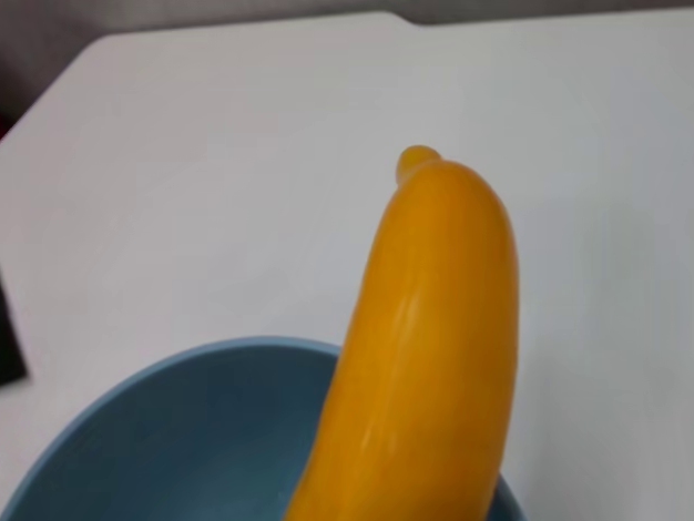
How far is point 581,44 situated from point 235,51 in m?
0.32

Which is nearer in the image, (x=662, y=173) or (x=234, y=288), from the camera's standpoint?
(x=662, y=173)

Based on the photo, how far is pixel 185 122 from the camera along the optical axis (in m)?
0.57

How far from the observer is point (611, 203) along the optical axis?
0.34 metres

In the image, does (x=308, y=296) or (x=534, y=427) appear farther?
(x=308, y=296)

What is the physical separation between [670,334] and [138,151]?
438mm

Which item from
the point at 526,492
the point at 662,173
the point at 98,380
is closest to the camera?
the point at 526,492

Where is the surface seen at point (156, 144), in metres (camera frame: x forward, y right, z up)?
(0.563, -0.158, 0.096)

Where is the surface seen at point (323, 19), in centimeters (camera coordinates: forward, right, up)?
(58.4, -2.0, 20.8)

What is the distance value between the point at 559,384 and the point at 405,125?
0.719 feet

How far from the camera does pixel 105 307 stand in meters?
0.46

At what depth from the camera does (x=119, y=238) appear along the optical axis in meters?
0.50

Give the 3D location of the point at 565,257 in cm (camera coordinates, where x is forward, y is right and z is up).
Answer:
(33.1, 10.8, 0.1)

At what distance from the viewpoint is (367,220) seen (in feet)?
1.33

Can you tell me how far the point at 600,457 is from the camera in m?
0.27

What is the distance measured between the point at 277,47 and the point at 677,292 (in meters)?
0.41

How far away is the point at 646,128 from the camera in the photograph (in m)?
0.36

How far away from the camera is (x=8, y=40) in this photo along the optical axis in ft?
2.62

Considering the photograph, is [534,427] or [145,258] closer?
[534,427]

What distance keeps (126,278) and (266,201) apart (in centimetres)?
11.0

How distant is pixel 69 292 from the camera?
48.2cm

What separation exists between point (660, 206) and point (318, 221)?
7.69 inches

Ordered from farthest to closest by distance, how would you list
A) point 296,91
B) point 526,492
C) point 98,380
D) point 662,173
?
point 296,91, point 98,380, point 662,173, point 526,492
